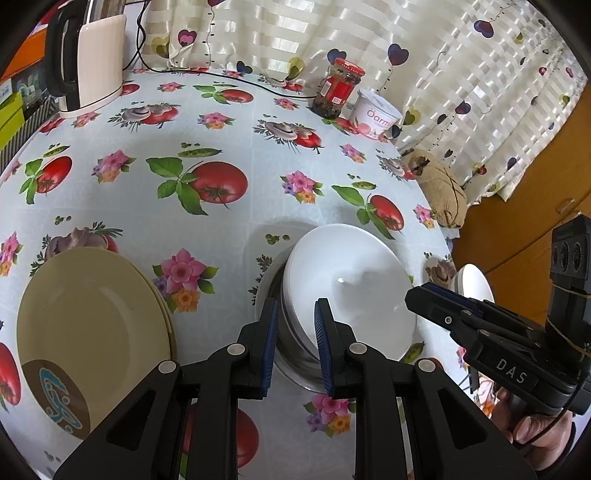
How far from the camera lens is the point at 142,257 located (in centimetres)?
16.9

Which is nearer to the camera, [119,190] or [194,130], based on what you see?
[119,190]

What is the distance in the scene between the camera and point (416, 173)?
59.5 centimetres

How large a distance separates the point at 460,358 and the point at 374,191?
0.300 m

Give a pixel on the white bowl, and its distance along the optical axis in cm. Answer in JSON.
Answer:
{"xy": [351, 288], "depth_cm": 18.0}

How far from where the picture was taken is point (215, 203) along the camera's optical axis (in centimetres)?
22.4

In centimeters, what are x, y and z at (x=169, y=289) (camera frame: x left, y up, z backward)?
(10.3, -3.5, -16.7)

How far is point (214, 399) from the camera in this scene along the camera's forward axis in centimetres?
5.3

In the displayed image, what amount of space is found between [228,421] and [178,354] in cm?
12.8

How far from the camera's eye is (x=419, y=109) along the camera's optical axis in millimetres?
510

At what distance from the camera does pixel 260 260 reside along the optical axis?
212 millimetres

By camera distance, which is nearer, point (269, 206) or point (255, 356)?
point (255, 356)

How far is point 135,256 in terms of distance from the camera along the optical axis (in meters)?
0.167

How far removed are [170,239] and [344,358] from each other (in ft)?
0.591

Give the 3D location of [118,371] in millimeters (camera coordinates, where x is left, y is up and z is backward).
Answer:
(120, -85, -104)

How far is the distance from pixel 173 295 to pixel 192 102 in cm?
33.2

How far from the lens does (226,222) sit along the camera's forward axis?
21.8 centimetres

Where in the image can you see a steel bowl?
[292,355]

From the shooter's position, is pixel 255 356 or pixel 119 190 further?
pixel 119 190
